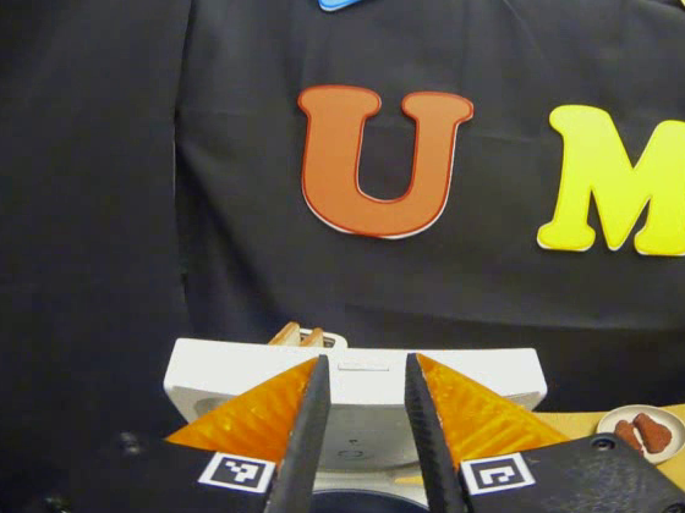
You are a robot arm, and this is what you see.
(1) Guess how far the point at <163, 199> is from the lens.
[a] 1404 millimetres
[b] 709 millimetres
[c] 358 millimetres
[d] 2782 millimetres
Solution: [b] 709 millimetres
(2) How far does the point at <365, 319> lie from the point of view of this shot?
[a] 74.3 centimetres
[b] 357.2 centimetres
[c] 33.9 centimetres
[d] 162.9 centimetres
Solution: [a] 74.3 centimetres
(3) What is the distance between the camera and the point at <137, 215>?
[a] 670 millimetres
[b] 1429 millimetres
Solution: [a] 670 millimetres
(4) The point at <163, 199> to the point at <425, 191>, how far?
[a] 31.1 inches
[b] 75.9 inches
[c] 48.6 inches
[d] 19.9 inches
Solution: [d] 19.9 inches
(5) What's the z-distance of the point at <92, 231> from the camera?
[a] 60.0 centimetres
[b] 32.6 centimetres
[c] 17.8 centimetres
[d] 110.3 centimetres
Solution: [a] 60.0 centimetres
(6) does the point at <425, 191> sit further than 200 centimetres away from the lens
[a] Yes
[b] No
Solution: [b] No
